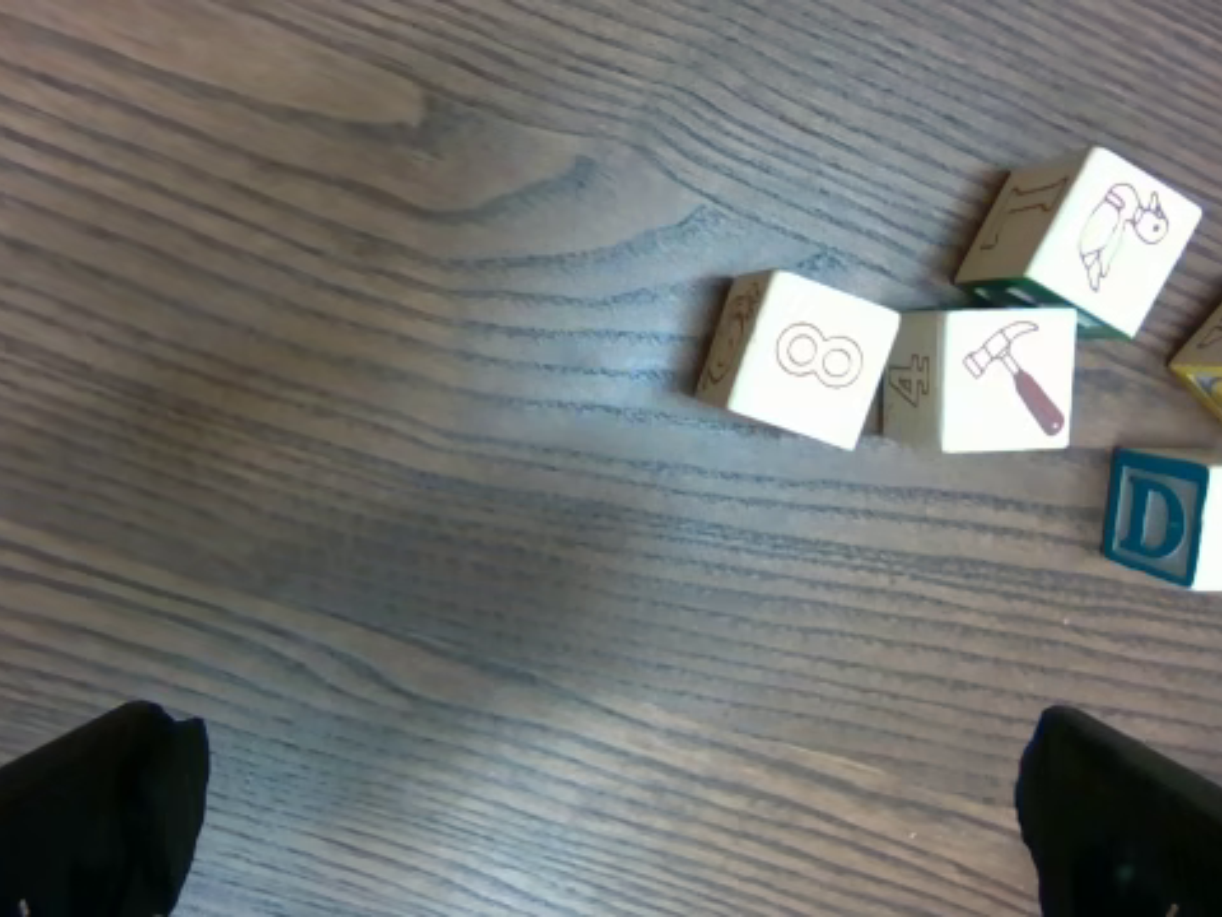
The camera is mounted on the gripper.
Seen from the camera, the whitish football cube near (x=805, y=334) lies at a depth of 6.7 inches.
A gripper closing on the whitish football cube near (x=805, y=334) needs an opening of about 1.4 inches.
